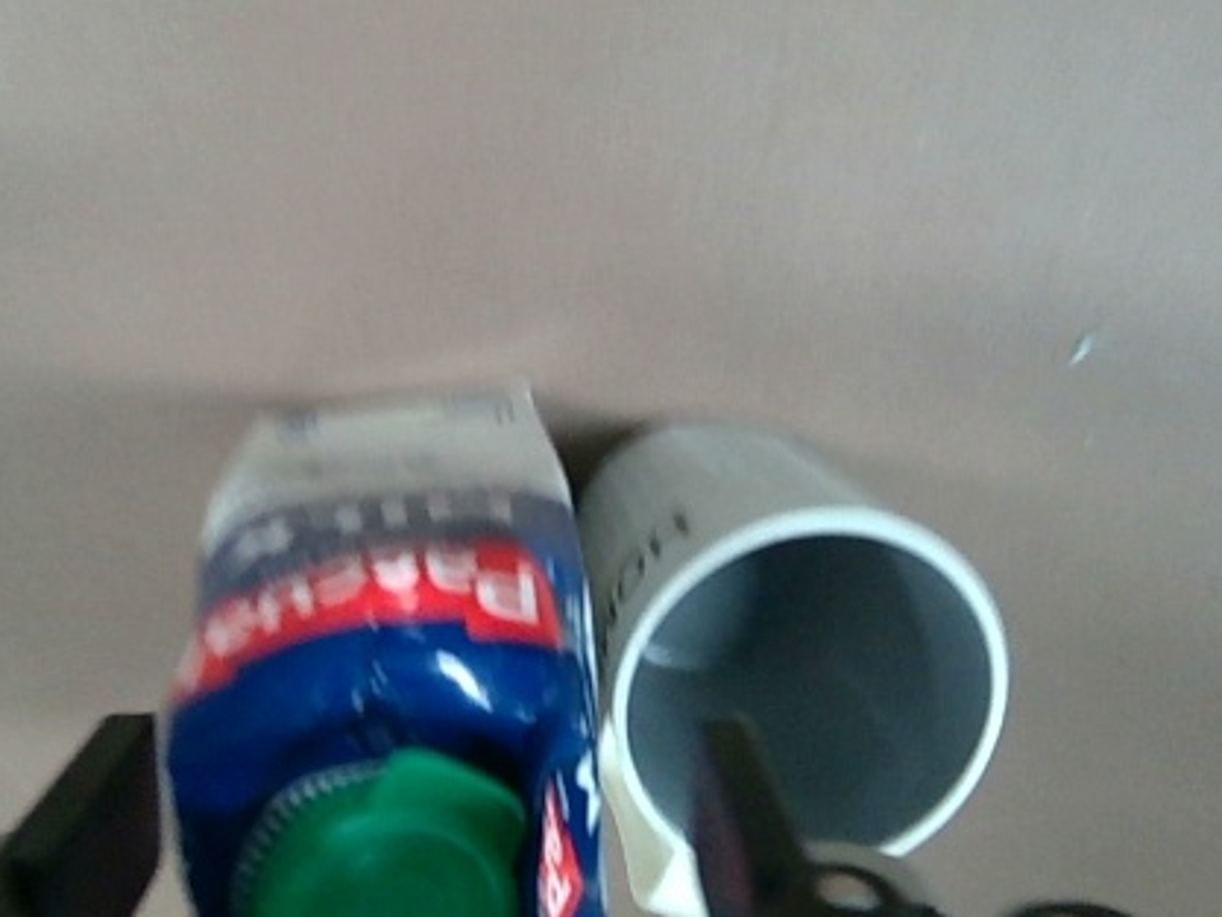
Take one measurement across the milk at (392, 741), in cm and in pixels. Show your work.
Actual span ≈ 6.0 cm
Opposite edges: (164, 762), (596, 724)
Apparent span = √((596 - 164)² + (762 - 724)²) = 434 px
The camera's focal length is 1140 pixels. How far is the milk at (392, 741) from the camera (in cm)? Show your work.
Depth = focal length × actual span / apparent span = 1140 × 6.0 / 434 = 15.8 cm
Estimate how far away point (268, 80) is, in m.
0.29
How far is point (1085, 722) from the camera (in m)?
0.34
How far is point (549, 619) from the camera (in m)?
0.17
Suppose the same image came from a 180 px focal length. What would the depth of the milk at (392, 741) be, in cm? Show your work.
Depth = focal length × actual span / apparent span = 180 × 6.0 / 434 = 2.5 cm
